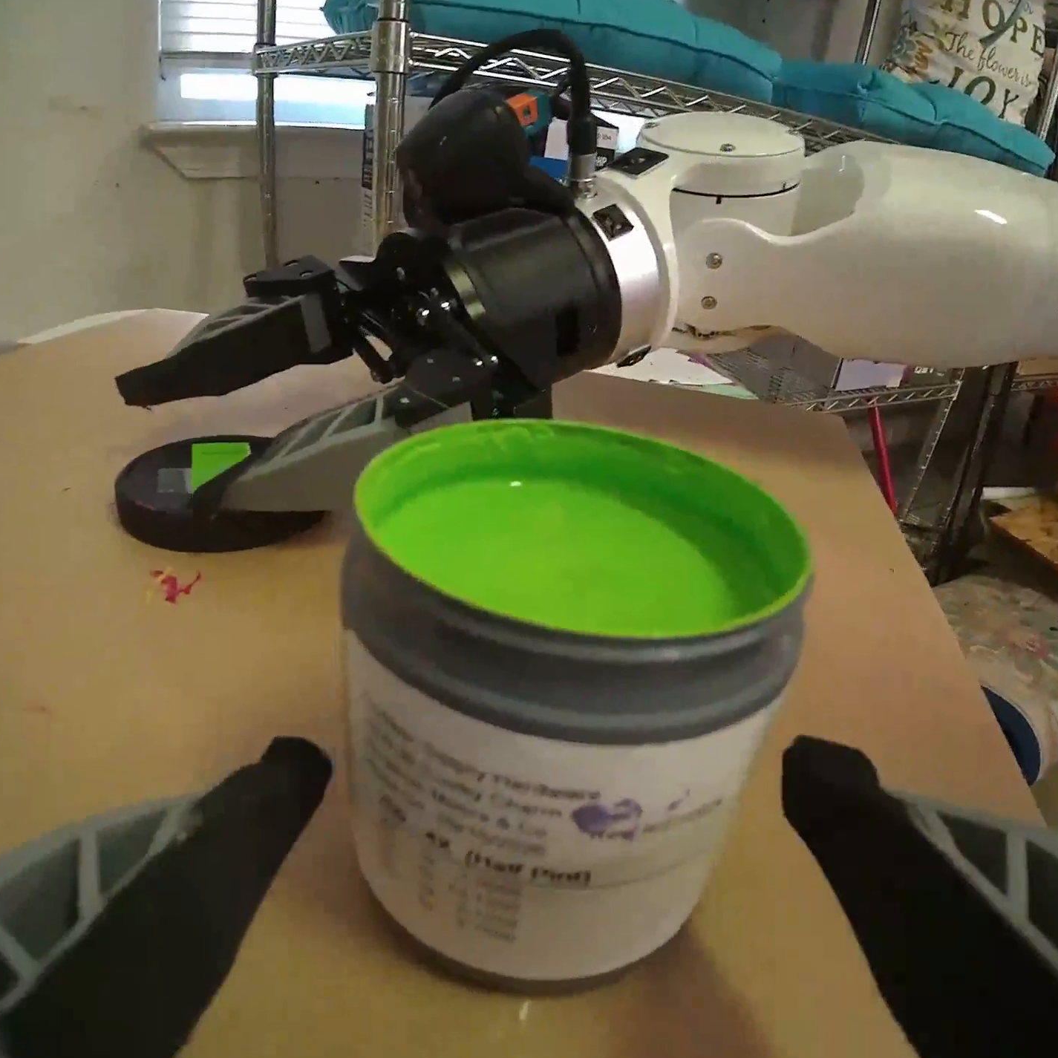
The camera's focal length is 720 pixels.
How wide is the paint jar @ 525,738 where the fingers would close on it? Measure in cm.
about 5.9 centimetres
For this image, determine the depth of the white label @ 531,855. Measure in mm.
about 100 millimetres
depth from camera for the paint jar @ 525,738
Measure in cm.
about 8.9 centimetres
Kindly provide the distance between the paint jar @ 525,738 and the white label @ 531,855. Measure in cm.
about 2.2 centimetres
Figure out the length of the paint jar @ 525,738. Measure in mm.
about 97 millimetres
